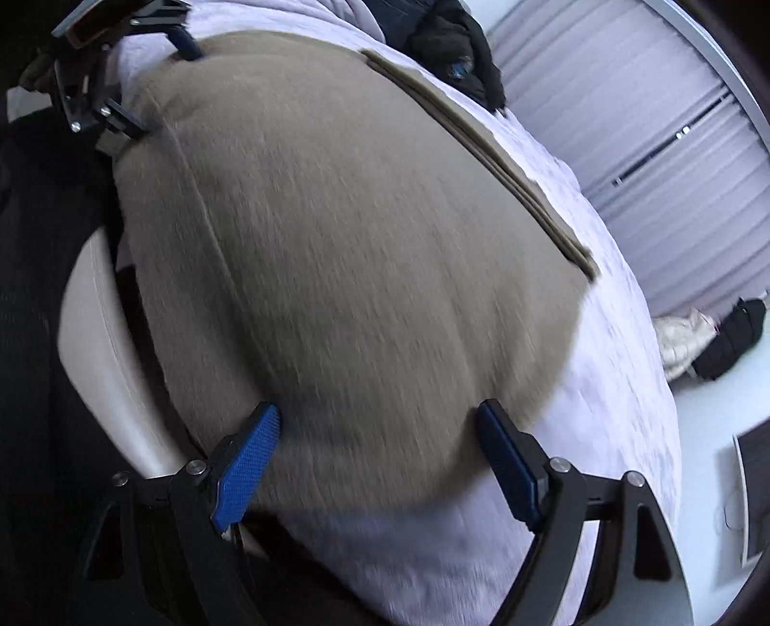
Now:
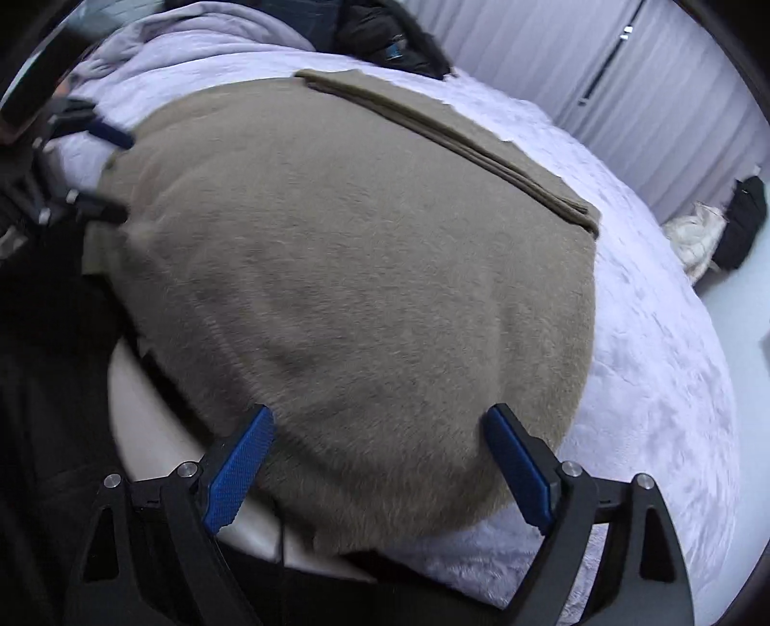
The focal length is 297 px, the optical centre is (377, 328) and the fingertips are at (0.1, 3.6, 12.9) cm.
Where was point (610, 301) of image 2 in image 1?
[591, 340]
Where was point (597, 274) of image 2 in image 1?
[584, 313]
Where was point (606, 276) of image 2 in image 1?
[591, 319]
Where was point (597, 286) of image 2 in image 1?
[582, 321]
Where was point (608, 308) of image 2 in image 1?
[587, 344]
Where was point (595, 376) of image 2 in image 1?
[564, 391]
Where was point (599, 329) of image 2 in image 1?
[577, 354]
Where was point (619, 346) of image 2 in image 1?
[591, 378]
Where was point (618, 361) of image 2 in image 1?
[588, 389]
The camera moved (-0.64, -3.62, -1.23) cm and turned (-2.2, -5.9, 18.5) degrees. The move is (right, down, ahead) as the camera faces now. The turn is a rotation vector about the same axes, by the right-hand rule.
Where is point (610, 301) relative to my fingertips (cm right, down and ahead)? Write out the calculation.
Same point in image 1: (591, 340)
Lens distortion: too large to triangulate
Depth: about 20.0 cm
Right of the camera: about 20.5 cm
Down from the camera: about -2.4 cm
Offset = (right, down, depth) - fingertips = (20.5, -2.4, 20.0) - (0.1, 3.6, 12.9) = (20.4, -6.0, 7.1) cm
Is that point where the fingertips would close? no
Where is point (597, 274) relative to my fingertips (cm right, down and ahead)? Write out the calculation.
Same point in image 1: (584, 313)
Lens distortion: too large to triangulate
Depth: about 22.1 cm
Right of the camera: about 21.0 cm
Down from the camera: about -5.1 cm
Offset = (right, down, depth) - fingertips = (21.0, -5.1, 22.1) - (0.1, 3.6, 12.9) = (20.9, -8.7, 9.2) cm
Is that point where the fingertips would close? no
